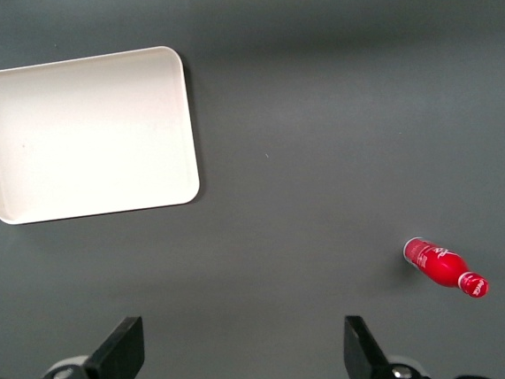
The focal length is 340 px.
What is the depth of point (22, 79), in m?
0.581
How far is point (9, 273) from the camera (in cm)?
61.3
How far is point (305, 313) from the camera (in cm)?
60.9
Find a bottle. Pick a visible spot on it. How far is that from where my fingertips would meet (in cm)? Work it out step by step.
Where the fingertips would meet: at (239, 322), depth ≈ 15.5 cm
Bottle: at (445, 270), depth ≈ 46.6 cm
Forward = object depth - fingertip depth = 46.6 - 15.5 = 31.1 cm
Right of the fingertips ≈ 26.3 cm
Down from the fingertips ≈ 3.7 cm
Distance = sqrt(forward^2 + right^2 + down^2) = sqrt(31.1^2 + 26.3^2 + 3.7^2) = 40.9 cm
